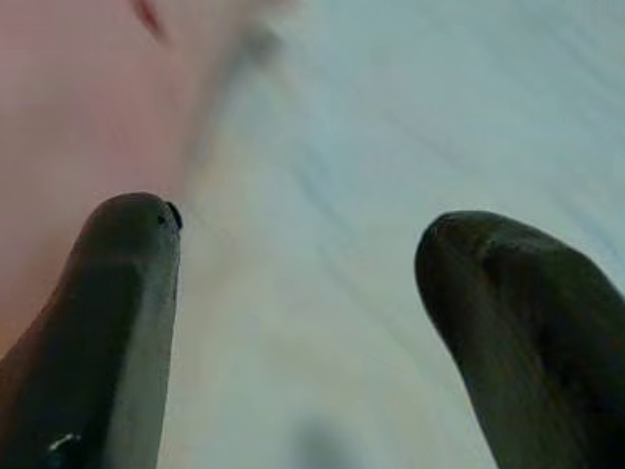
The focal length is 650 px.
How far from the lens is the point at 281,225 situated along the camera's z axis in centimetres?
20.6

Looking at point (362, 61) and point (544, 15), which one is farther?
point (544, 15)

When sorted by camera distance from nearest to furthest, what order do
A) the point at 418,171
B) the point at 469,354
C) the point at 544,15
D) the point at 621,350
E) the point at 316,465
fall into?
1. the point at 621,350
2. the point at 469,354
3. the point at 316,465
4. the point at 418,171
5. the point at 544,15

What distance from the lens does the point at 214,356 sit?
0.168 metres

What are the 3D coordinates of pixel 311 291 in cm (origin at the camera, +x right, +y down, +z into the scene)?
(-0.1, 1.6, 19.2)

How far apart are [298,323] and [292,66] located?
12.6 cm

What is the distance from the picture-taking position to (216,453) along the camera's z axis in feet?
0.497

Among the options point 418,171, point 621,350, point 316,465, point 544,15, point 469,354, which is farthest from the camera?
point 544,15

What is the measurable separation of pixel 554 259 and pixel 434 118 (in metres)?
0.202

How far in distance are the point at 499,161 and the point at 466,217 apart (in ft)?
0.579

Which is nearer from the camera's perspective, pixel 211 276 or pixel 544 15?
pixel 211 276

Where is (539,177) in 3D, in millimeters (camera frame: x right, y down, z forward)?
(89, -23, 263)

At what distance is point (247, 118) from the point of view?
0.751ft

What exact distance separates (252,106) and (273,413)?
0.117m

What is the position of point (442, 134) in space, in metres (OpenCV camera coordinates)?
(0.053, -0.041, 0.267)

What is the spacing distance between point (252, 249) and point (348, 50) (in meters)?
0.137

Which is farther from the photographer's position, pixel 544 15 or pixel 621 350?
pixel 544 15

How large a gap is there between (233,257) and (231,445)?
0.184 ft

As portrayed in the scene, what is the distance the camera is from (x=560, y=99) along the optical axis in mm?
315

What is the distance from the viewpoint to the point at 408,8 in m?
0.344

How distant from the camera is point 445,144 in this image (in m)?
0.263

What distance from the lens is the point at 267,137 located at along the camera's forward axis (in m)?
0.229

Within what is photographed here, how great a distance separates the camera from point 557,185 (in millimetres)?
262
